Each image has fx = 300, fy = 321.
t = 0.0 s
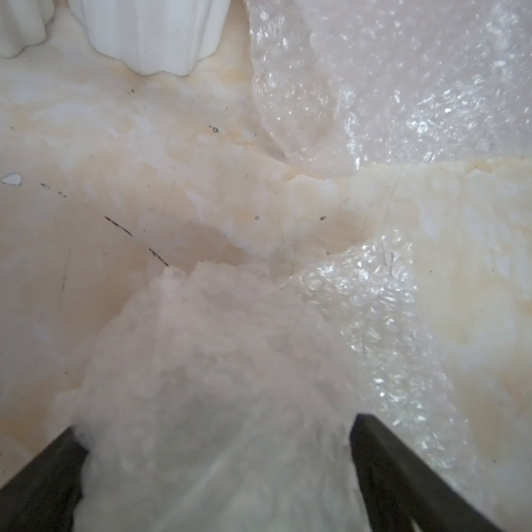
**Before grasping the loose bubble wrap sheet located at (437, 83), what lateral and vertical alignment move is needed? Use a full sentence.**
The in-plane displacement between the gripper axis and the loose bubble wrap sheet located at (437, 83) amounts to 11.0 cm right and 9.6 cm up.

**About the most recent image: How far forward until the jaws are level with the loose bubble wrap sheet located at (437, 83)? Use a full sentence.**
Moving straight along its axis, the tool tip reaches the level of the loose bubble wrap sheet located at (437, 83) after 11.2 cm.

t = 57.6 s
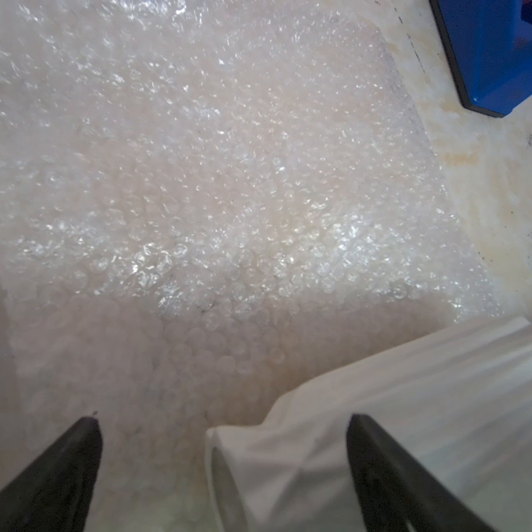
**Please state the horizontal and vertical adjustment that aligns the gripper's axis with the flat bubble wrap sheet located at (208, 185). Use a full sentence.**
The gripper is lined up with the flat bubble wrap sheet located at (208, 185) once it moves 0.8 cm left and 4.9 cm up.

